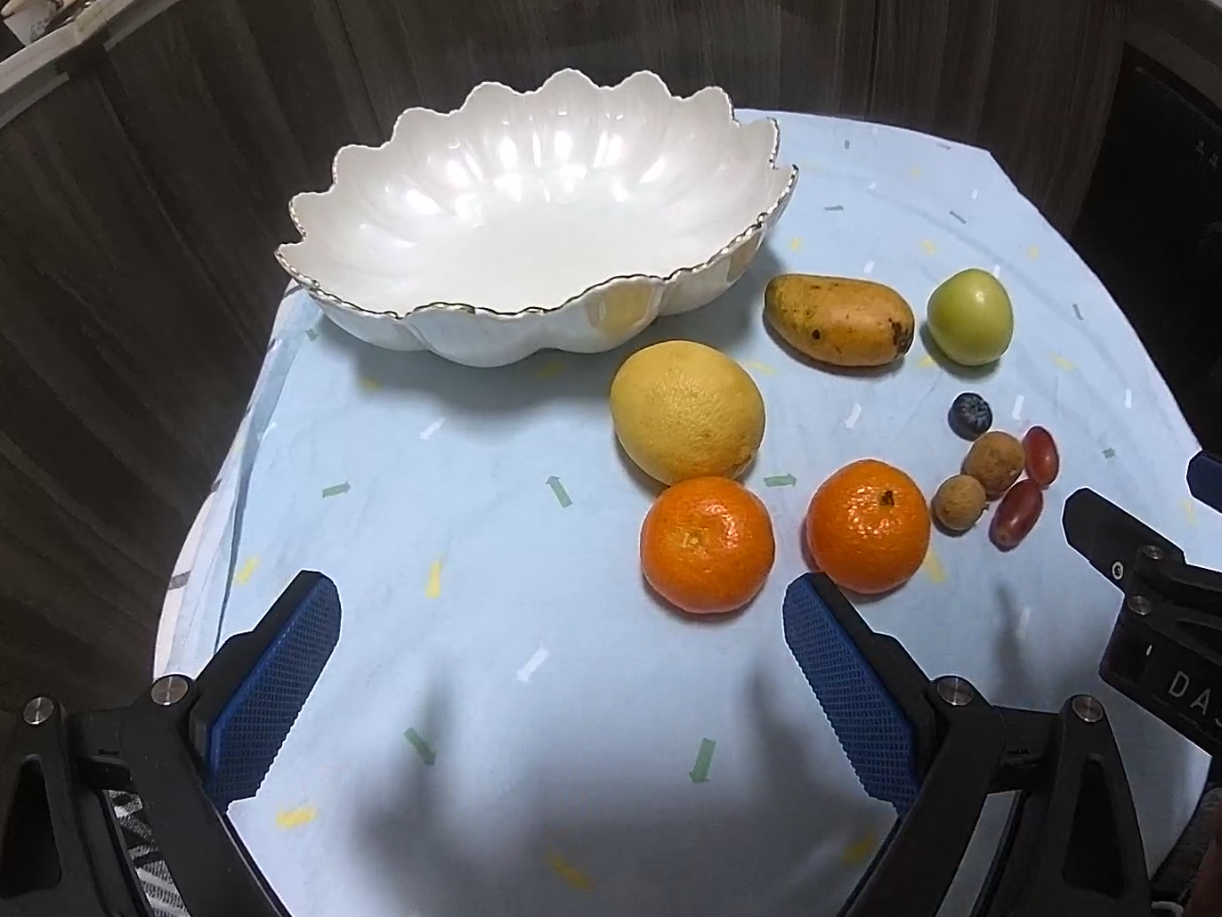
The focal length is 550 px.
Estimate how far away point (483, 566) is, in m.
0.202
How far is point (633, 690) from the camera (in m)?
0.165
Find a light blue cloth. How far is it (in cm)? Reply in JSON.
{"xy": [555, 842], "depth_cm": 13.5}
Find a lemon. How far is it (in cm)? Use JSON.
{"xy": [689, 416], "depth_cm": 17.8}
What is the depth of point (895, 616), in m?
0.161
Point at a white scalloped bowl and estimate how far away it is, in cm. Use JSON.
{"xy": [570, 211], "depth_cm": 33.8}
